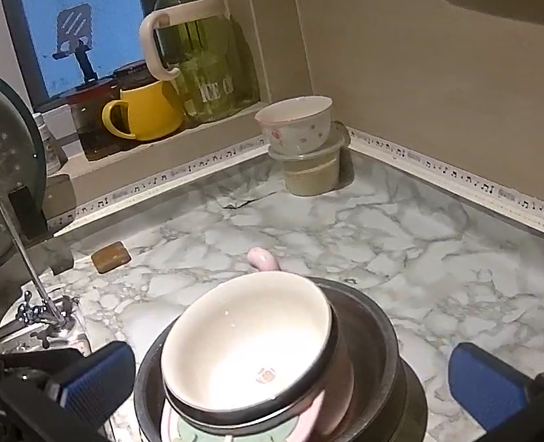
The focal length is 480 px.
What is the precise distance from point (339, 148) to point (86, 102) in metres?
0.37

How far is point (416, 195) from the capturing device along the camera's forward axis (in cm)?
60.9

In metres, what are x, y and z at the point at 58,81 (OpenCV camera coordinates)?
(-0.341, -0.223, 0.705)

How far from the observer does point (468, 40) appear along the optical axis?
0.44m

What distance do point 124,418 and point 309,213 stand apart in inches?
14.91

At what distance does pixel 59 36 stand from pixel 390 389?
2.126ft

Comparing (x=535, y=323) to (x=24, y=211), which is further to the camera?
(x=24, y=211)

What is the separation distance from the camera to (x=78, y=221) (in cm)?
67.4

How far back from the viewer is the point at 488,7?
401mm

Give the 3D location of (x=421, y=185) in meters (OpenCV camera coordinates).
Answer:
(0.186, -0.045, 0.590)

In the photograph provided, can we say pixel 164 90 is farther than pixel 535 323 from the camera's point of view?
Yes

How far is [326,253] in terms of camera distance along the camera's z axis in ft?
1.90

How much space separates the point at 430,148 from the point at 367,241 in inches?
5.51

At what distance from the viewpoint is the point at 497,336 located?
1.303 feet

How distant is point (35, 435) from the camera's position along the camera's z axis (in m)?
0.07

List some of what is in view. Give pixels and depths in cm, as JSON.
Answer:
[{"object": "large steel bowl", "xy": [373, 344], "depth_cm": 32.1}]

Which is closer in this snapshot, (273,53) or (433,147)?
(433,147)

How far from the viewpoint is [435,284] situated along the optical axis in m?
0.48
